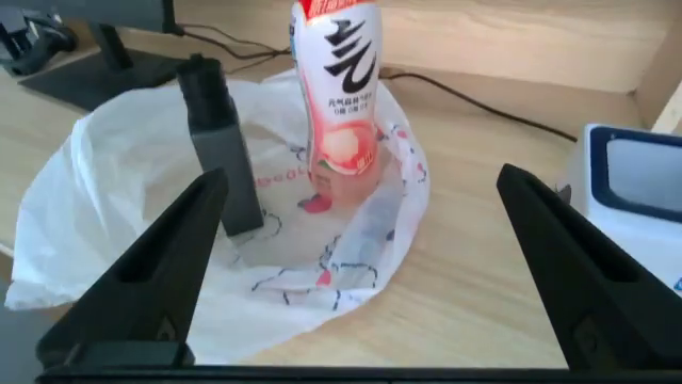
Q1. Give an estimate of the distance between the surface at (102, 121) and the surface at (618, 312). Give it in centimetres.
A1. 28.8 centimetres

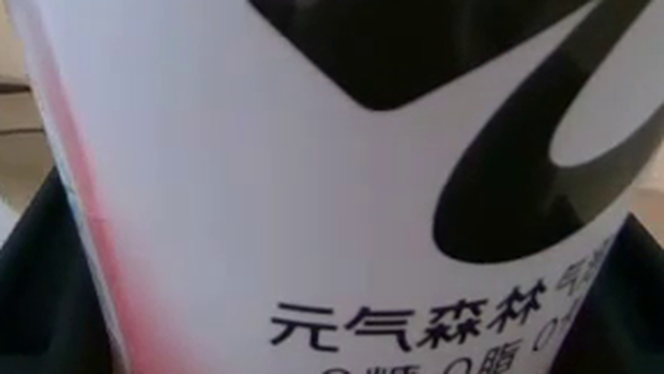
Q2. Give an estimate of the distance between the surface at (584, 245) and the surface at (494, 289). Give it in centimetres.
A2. 1.0 centimetres

